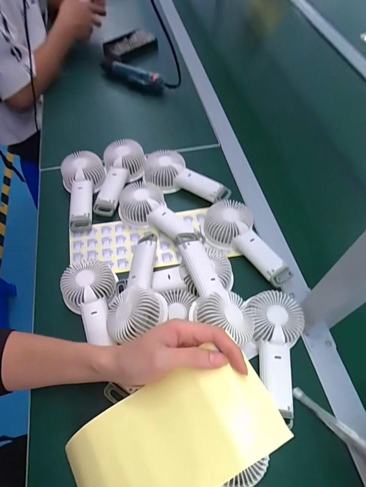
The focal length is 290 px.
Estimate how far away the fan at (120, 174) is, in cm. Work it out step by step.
Opposite edges: (126, 139), (111, 216)
True size: about 15.7 cm
Apparent size = sqrt((126 - 111)^2 + (216 - 139)^2) = 78 px
Depth = focal length * true size / apparent size = 290 * 15.7 / 78 = 58.4 cm
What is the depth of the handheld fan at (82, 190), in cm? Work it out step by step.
Opposite edges: (76, 151), (89, 228)
True size: about 15.2 cm
Apparent size = sqrt((89 - 76)^2 + (228 - 151)^2) = 78 px
Depth = focal length * true size / apparent size = 290 * 15.2 / 78 = 56.5 cm
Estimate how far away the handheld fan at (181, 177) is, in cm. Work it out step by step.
Opposite edges: (146, 155), (217, 201)
True size: about 16.8 cm
Apparent size = sqrt((217 - 146)^2 + (201 - 155)^2) = 85 px
Depth = focal length * true size / apparent size = 290 * 16.8 / 85 = 57.3 cm
